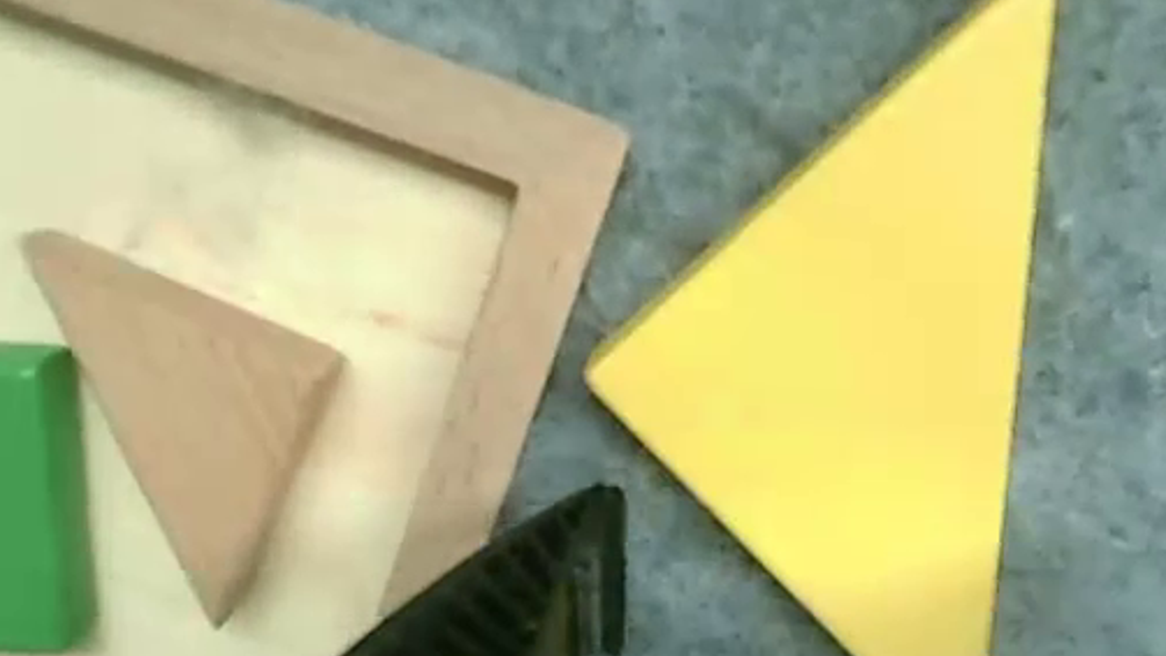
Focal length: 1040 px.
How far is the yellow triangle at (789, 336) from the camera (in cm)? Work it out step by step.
Actual size ~ 4.4 cm
Edge pixels: (630, 320), (1020, 360)
Apparent size = sqrt((1020 - 630)**2 + (360 - 320)**2) = 392 px
Distance = focal length * actual size / apparent size = 1040 * 4.4 / 392 = 11.7 cm
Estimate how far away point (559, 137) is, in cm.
11.3
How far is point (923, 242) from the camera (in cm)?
11.5
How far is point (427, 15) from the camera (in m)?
0.12
